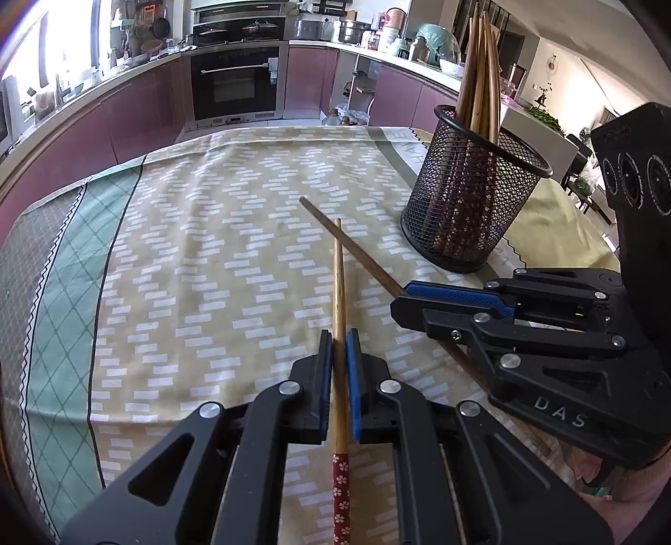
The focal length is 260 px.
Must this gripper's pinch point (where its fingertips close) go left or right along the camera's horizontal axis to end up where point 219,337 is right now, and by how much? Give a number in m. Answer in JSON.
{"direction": "left", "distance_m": 0.062}

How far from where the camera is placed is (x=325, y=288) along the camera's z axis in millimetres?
153

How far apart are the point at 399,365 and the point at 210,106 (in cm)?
246.8

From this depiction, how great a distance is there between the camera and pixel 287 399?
73 millimetres

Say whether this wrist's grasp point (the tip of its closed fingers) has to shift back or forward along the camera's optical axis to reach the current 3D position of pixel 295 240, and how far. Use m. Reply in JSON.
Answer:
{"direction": "forward", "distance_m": 0.042}

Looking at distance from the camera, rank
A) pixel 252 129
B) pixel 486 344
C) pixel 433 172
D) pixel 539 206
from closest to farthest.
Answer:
pixel 486 344, pixel 433 172, pixel 252 129, pixel 539 206

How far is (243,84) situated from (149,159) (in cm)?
215.4

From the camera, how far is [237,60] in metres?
1.46

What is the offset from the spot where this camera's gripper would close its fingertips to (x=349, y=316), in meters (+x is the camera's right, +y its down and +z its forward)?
(0.007, -0.009, 0.014)

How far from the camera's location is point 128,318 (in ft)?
0.38

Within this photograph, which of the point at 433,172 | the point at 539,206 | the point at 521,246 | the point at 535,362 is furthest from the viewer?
the point at 539,206

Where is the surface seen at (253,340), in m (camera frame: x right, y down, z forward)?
(-0.044, 0.036, 0.127)

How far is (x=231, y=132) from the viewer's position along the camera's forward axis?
24.5 cm

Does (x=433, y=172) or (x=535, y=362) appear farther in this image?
(x=433, y=172)

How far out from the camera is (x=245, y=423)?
0.201ft

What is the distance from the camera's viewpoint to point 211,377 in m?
0.11

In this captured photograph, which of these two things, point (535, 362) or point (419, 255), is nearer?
point (535, 362)

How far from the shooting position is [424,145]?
0.30 metres

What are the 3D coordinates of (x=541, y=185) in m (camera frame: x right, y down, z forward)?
(0.364, -0.153, 0.336)

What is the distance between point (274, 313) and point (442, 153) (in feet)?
0.45

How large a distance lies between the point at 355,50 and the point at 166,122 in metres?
1.37

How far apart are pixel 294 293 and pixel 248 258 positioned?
39 millimetres

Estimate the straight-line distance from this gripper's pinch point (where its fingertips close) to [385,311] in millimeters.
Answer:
36

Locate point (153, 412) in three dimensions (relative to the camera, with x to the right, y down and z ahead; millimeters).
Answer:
(-92, 70, 90)

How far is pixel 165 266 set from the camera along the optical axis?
0.469ft

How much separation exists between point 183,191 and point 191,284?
104 mm

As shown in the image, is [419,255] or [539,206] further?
[539,206]
